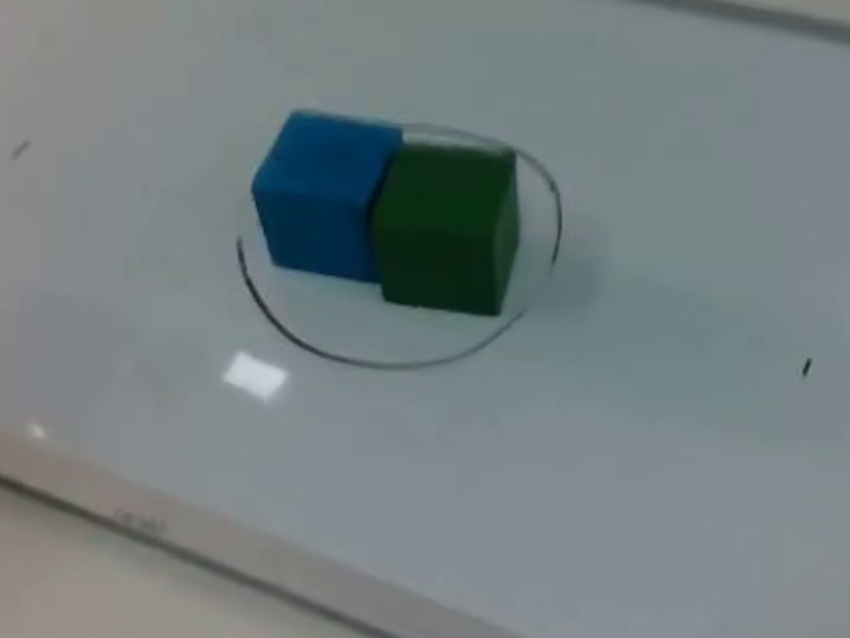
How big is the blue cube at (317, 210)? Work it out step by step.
Physical span ≈ 6.6 cm
Endpoints: (306, 271), (335, 115)
Span in pixels = √((335 − 306)² + (271 − 115)²) = 159 px
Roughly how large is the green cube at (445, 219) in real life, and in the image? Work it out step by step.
Physical span ≈ 6.4 cm
Endpoints: (435, 307), (454, 147)
Span in pixels = √((454 − 435)² + (307 − 147)²) = 161 px
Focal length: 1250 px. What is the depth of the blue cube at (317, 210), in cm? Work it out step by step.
Distance = focal length × physical span / span in pixels = 1250 × 6.6 / 159 = 51.9 cm
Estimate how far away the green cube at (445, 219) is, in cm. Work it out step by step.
Distance = focal length × physical span / span in pixels = 1250 × 6.4 / 161 = 49.7 cm
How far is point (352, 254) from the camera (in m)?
0.508
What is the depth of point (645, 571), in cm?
42.7
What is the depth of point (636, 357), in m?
0.490
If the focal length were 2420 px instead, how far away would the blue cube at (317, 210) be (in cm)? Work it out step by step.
Distance = focal length × physical span / span in pixels = 2420 × 6.6 / 159 = 100.5 cm
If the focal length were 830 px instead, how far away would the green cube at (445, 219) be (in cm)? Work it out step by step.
Distance = focal length × physical span / span in pixels = 830 × 6.4 / 161 = 33.0 cm
